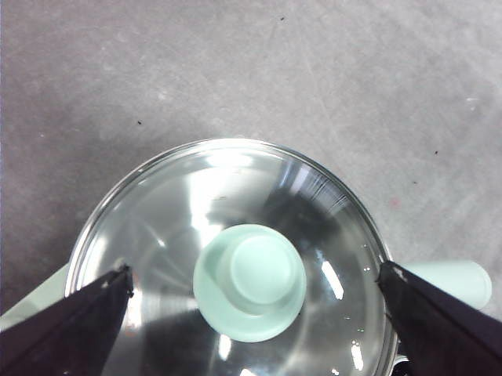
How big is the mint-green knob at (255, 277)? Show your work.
True size ≈ 4.7 cm
Edge pixels: (209, 324), (291, 242)
Size in the image = sqrt((291 - 209)^2 + (324 - 242)^2) = 116 px
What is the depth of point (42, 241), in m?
0.30
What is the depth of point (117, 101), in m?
0.36
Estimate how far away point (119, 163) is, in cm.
33.3
